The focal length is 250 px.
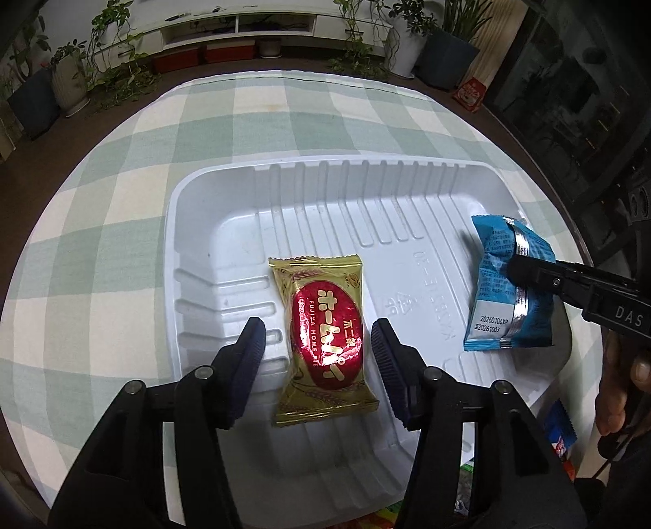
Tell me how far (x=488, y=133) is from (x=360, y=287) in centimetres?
196.6

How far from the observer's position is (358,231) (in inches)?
6.34

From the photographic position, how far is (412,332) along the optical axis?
138 mm

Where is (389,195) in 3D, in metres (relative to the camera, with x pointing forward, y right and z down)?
(0.177, 0.053, -0.048)

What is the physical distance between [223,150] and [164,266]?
0.12 metres

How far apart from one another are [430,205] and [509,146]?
200.0 cm

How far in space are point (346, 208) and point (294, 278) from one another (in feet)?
0.24

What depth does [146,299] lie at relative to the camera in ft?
0.40

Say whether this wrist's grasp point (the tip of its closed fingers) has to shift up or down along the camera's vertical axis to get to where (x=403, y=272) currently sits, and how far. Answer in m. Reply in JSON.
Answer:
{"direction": "up", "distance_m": 0.028}

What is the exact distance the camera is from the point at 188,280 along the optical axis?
10.8 centimetres

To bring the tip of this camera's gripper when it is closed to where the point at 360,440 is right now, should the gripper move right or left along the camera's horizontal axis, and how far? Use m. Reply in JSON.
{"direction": "right", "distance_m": 0.023}

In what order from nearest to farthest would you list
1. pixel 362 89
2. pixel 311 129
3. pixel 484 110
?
pixel 311 129
pixel 362 89
pixel 484 110

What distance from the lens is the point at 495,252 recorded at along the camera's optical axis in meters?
0.14

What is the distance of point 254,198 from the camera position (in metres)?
0.15

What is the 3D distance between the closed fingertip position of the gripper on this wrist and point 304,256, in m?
0.04

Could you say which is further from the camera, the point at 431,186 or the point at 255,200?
the point at 431,186

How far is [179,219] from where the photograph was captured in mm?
115

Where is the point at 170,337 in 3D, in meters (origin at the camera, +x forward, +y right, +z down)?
(0.089, -0.061, 0.032)

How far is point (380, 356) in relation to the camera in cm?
9.8

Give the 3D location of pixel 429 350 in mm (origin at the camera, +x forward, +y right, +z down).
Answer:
(135, 67, 54)

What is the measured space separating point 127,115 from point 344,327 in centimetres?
148.9

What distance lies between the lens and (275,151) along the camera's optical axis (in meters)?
0.19

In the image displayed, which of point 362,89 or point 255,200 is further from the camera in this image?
point 362,89

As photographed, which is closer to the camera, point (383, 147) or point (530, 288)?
point (530, 288)

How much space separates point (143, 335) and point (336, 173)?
153 mm

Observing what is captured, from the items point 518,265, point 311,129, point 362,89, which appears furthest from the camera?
point 362,89

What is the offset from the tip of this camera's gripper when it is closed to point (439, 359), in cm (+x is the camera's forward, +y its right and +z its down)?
(0.3, 7.5, 2.6)
